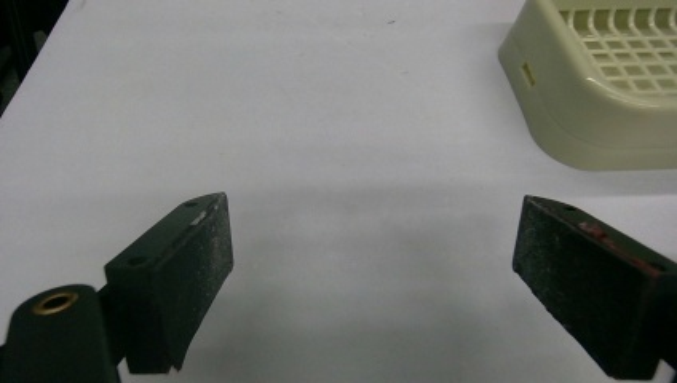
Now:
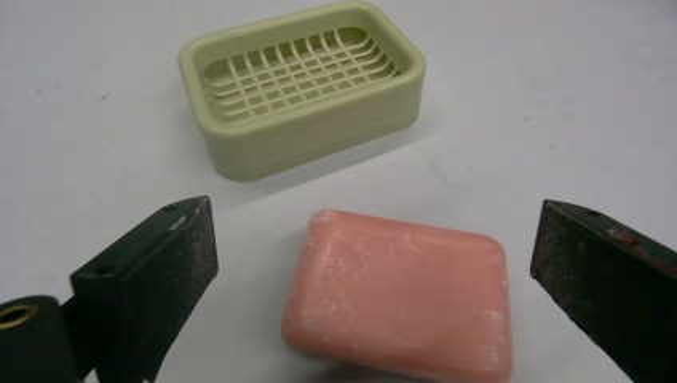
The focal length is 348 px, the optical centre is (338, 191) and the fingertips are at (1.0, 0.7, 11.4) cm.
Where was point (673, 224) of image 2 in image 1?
out of view
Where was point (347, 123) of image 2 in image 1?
out of view
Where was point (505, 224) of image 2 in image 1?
out of view
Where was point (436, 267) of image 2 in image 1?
out of view
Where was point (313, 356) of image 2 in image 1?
out of view
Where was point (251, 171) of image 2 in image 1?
[600, 159]
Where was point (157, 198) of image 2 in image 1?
[465, 154]
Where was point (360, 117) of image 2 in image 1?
out of view
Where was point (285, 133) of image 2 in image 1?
out of view
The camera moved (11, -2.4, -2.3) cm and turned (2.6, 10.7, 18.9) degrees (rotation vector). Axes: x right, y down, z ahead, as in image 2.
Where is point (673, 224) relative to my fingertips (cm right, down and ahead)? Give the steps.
Match in image 1: out of view, so can't triangulate
Estimated depth ≈ 16.5 cm
Right of the camera = (x - centre x) × depth / focal length = (673 - 338) × 16.5 / 348 = 15.9 cm
Down from the camera = (y - centre y) × depth / focal length = (224 - 191) × 16.5 / 348 = 1.6 cm
Offset = (right, down, depth) - fingertips = (15.9, 1.6, 16.5) - (1.0, 0.7, 11.4) = (14.9, 0.9, 5.1) cm
If I closed now, would that point be between the fingertips? no
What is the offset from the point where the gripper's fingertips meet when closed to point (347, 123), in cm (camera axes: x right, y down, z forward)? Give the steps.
Match in image 1: out of view, so can't triangulate
Estimated depth ≈ 17.6 cm
Right of the camera = (x - centre x) × depth / focal length = (347 - 338) × 17.6 / 348 = 0.5 cm
Down from the camera = (y - centre y) × depth / focal length = (123 - 191) × 17.6 / 348 = -3.4 cm
Offset = (right, down, depth) - fingertips = (0.5, -3.4, 17.6) - (1.0, 0.7, 11.4) = (-0.5, -4.1, 6.2) cm
If I closed now, would that point be between the fingertips? no
